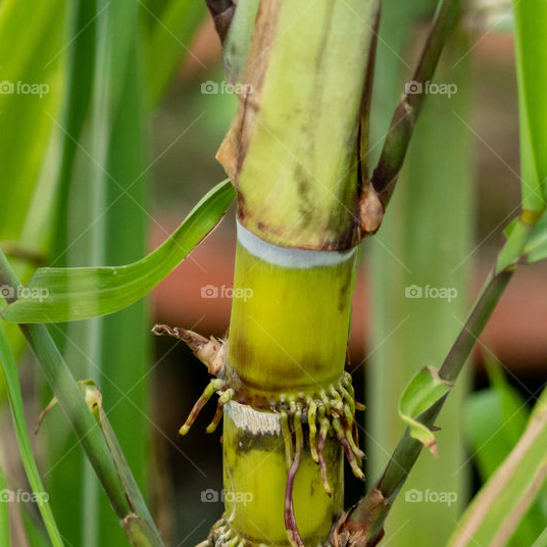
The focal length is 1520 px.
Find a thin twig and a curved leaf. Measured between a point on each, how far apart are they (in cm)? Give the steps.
Thin twig: at (89, 433), depth ≈ 44.1 cm
Curved leaf: at (114, 279), depth ≈ 43.3 cm
Offset in the image plane ≈ 4.5 cm
Depth offset = 44.1 - 43.3 = 0.8 cm
Straight-line distance = √(offset in the image plane² + depth offset²) = √(4.5² + 0.8²) = 4.6 cm
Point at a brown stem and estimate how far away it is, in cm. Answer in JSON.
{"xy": [427, 63], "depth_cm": 45.2}
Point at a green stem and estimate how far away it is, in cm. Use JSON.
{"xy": [53, 531], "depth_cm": 44.1}
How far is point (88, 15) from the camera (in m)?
0.568
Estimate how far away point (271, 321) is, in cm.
42.7
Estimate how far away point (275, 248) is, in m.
0.421
